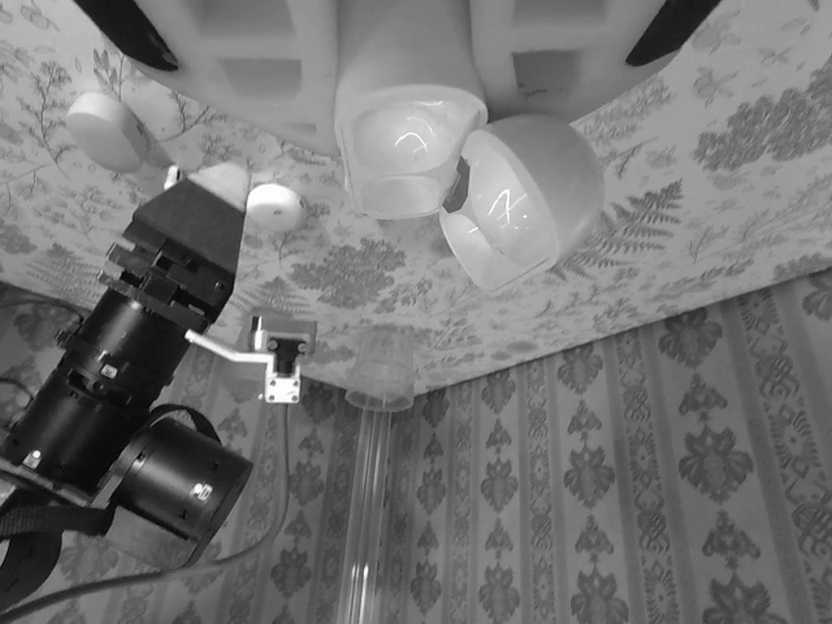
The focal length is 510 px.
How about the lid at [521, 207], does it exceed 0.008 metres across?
Yes
